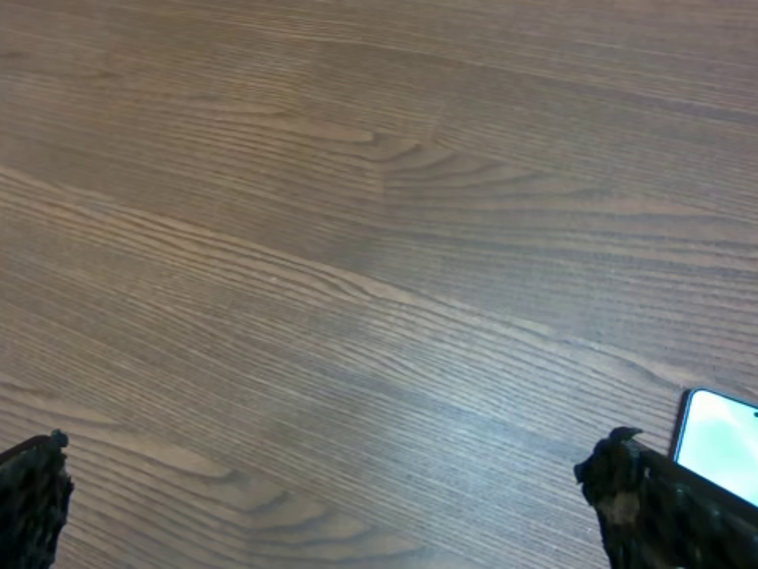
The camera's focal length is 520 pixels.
### how far left or right do the fingers have to go to be in line with the phone seen at (x=747, y=448)
26.9 cm to the right

